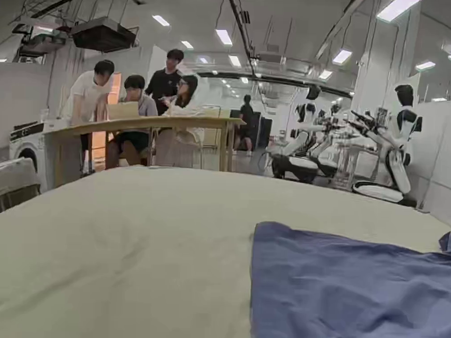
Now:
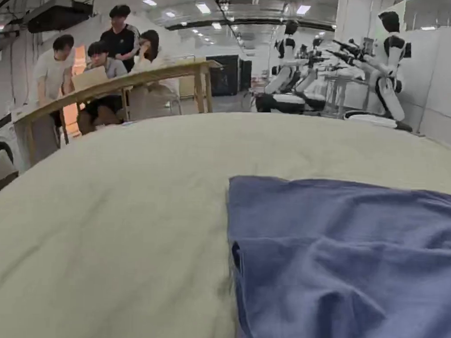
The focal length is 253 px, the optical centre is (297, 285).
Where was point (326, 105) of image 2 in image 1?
[337, 172]
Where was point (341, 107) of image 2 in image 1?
[352, 175]
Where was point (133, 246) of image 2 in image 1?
[167, 302]
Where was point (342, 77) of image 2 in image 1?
[355, 146]
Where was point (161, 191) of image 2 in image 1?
[191, 251]
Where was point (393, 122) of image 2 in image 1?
[399, 195]
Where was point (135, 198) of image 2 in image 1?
[166, 253]
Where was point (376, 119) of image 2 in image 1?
[384, 190]
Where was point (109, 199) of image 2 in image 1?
[140, 247]
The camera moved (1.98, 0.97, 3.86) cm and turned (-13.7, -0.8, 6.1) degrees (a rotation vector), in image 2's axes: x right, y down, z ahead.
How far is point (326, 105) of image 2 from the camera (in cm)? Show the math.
Same point in image 1: (337, 172)
Lens distortion: too large to triangulate
Depth by eye ≈ 391.5 cm
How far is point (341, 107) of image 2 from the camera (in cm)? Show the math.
Same point in image 1: (352, 175)
Lens distortion: too large to triangulate
Depth by eye ≈ 363.3 cm
